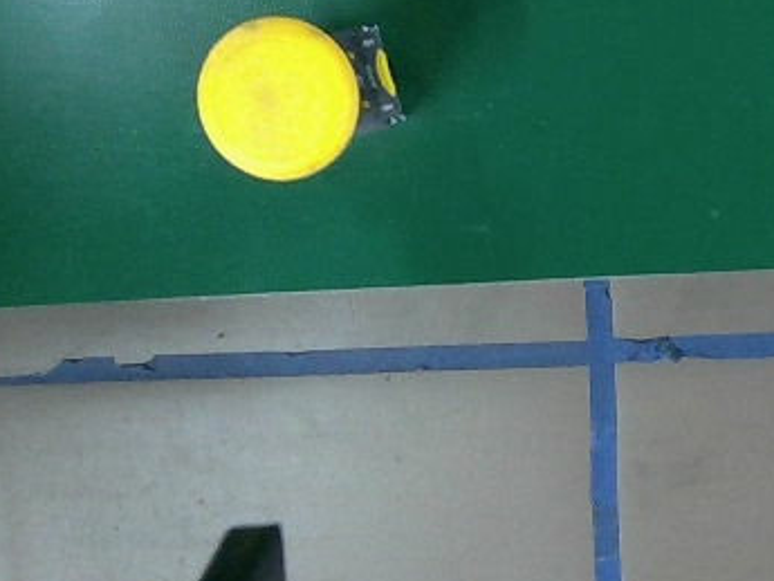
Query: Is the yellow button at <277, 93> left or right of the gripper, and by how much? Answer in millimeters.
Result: Maybe 71 mm left.
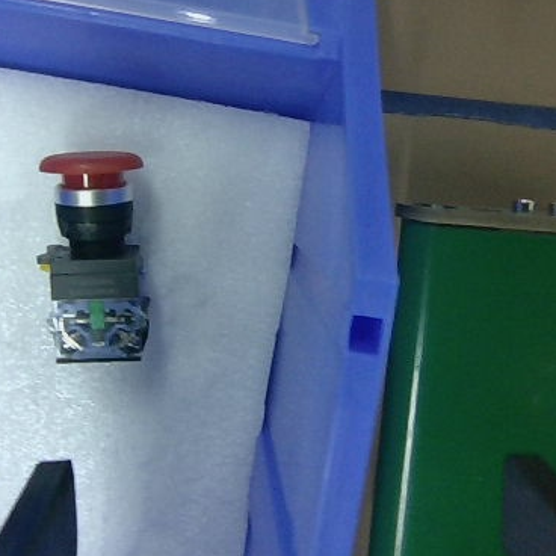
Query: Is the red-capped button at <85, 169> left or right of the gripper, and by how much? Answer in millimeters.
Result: Maybe 64 mm left.
